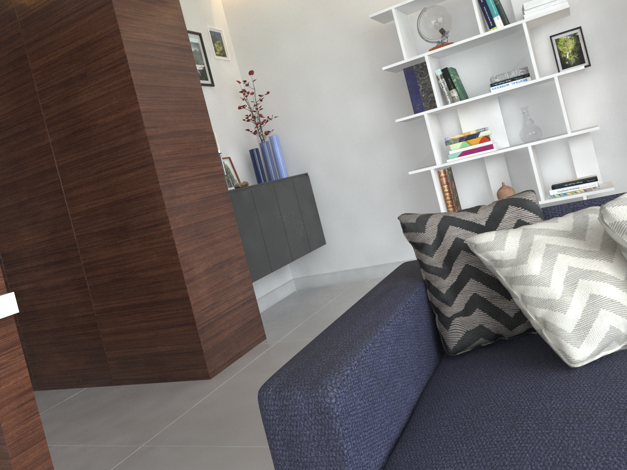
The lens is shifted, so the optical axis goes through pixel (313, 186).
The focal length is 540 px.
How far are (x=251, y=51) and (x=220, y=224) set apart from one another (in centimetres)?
184

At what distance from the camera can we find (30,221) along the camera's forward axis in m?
3.20

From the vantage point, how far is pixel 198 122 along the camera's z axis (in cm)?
311

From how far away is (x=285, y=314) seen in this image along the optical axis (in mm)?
3709

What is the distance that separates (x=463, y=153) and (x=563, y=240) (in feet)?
7.21

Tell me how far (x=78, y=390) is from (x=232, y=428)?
4.96 ft

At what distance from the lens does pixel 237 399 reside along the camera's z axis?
237 cm

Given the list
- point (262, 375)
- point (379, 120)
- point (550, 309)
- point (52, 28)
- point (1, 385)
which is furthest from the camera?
point (379, 120)

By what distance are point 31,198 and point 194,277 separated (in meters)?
1.17

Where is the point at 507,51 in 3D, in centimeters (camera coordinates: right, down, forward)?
(127, -88, 353)

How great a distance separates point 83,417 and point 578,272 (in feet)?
7.97

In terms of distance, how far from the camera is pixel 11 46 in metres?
3.08

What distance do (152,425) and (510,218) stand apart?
69.3 inches

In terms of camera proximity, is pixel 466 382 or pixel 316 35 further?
pixel 316 35

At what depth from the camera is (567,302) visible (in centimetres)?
121

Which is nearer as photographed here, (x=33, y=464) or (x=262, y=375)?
(x=33, y=464)

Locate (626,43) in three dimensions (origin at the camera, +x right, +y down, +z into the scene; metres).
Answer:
(1.87, -0.86, 3.24)

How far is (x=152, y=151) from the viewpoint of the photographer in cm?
273

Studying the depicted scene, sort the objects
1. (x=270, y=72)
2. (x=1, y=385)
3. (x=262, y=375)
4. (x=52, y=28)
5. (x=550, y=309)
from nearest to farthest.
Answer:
(x=550, y=309), (x=1, y=385), (x=262, y=375), (x=52, y=28), (x=270, y=72)

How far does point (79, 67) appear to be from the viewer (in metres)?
2.87

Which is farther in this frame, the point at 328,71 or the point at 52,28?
the point at 328,71

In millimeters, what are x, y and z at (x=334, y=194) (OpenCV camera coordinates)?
(160, 63, 4207)

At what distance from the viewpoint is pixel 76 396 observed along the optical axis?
120 inches
